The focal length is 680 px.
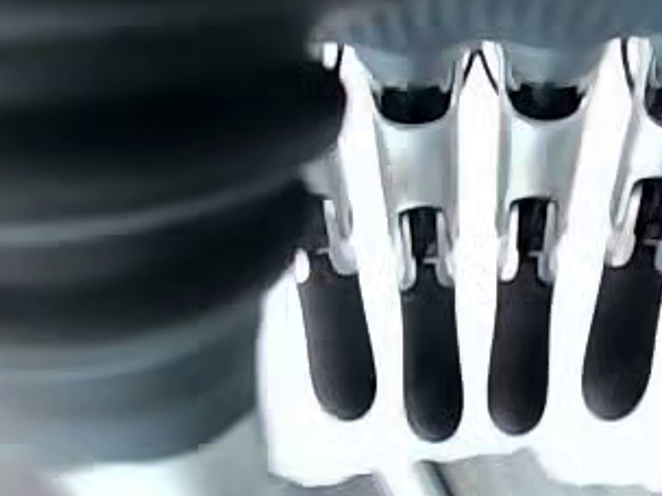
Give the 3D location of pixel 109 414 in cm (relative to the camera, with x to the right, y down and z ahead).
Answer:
(-2.6, 2.0, 8.6)

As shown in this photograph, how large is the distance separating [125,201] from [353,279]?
69 mm

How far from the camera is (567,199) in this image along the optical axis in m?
0.12

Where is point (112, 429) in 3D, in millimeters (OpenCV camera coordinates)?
(-27, 23, 90)

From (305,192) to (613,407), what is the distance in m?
0.07

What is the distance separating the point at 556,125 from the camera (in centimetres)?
10.4

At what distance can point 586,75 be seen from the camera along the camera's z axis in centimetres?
10.0

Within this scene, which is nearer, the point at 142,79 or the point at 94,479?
the point at 142,79

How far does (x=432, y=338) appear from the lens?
0.408ft

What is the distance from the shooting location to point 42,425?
8.9 centimetres

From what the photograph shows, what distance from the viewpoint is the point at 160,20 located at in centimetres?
5.7

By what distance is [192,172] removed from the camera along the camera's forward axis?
0.07 m

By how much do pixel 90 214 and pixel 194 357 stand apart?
2.3cm

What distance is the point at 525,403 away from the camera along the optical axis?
12.6 cm

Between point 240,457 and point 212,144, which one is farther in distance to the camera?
point 240,457

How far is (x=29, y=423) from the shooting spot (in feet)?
0.29

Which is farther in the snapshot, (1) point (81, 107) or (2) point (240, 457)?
(2) point (240, 457)

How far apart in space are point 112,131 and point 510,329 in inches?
3.25

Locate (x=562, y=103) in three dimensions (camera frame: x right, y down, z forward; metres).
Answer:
(0.034, -0.021, 0.101)

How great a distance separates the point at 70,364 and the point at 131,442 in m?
0.02

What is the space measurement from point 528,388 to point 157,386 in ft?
0.24
